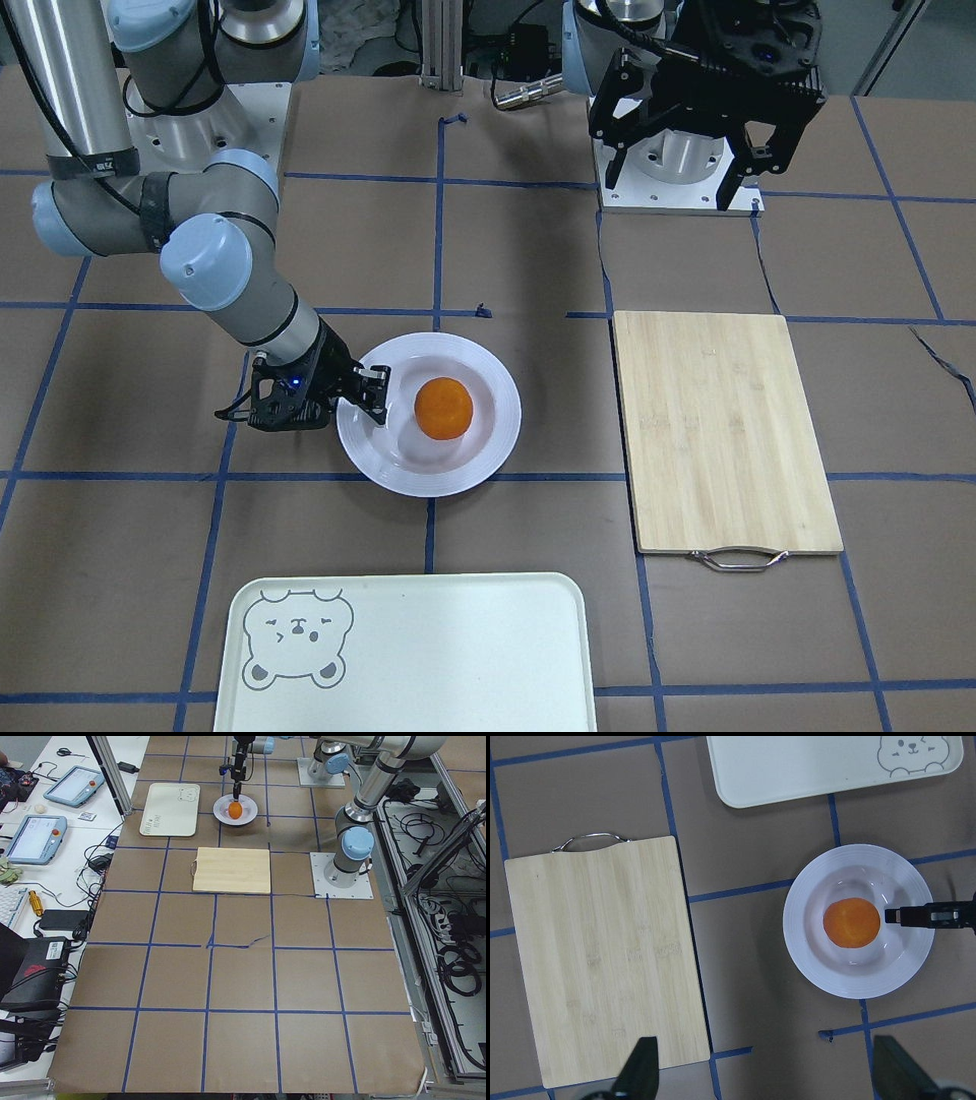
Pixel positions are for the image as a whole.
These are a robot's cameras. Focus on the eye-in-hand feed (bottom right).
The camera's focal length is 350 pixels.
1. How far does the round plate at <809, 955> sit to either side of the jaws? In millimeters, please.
92 mm right
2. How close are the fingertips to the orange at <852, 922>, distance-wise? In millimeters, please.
340 mm
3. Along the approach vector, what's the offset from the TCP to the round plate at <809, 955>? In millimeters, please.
347 mm
